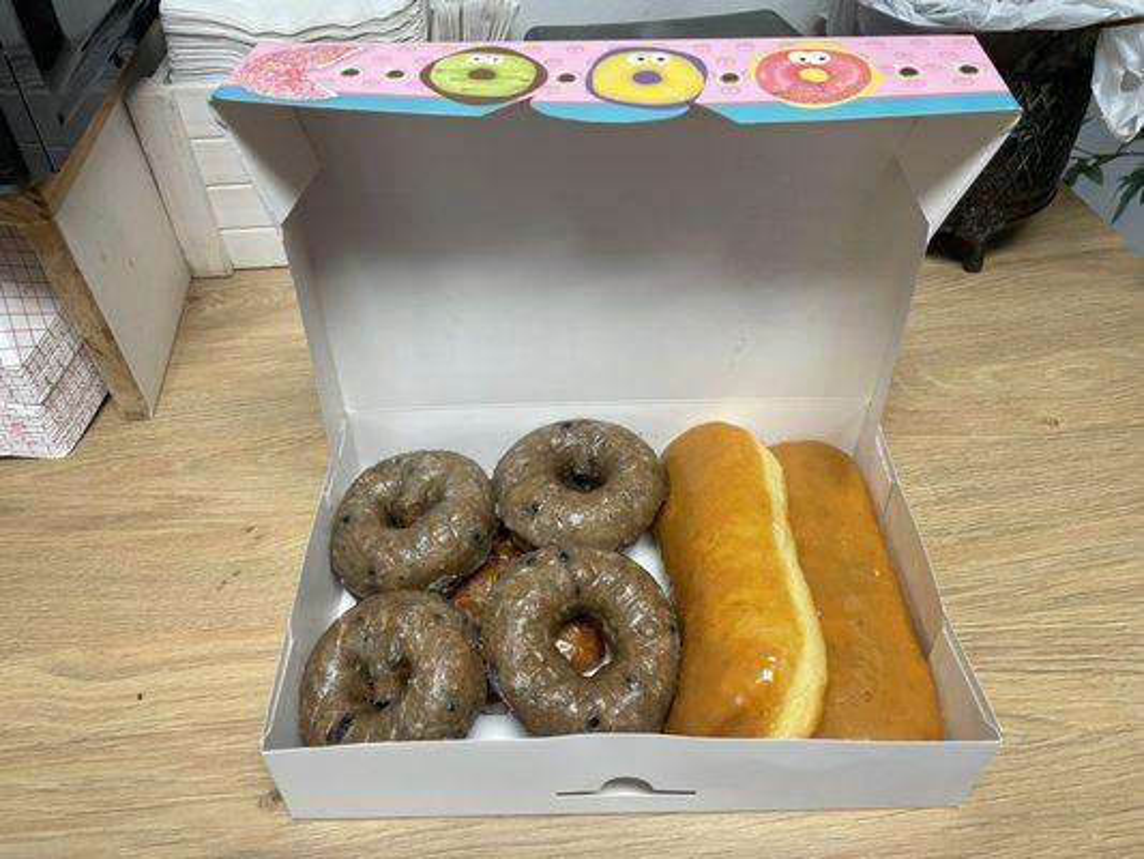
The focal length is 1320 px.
Prompt: Let's figure out how wide the glazed blueberry donut at (619, 623) is.
Response: 0.098 m

Prompt: wondering how long the cardboard box base is
Response: 0.317 m

Prompt: depth of the glazed blueberry donut at (619, 623)
Response: 0.668 m

